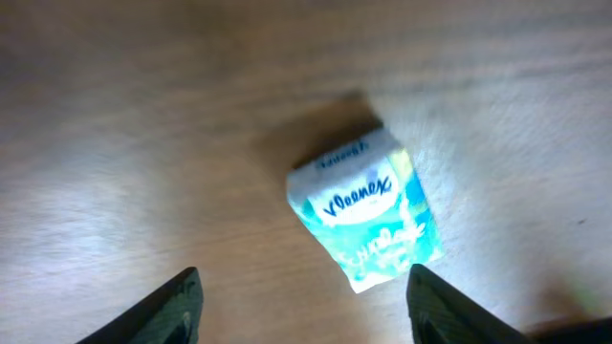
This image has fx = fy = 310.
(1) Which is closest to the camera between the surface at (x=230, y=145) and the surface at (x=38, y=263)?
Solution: The surface at (x=230, y=145).
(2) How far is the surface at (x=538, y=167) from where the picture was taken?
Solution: 17.5 centimeters.
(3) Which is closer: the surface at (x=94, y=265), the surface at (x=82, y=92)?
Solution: The surface at (x=82, y=92).
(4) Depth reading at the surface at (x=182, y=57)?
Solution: 11.1 centimeters.
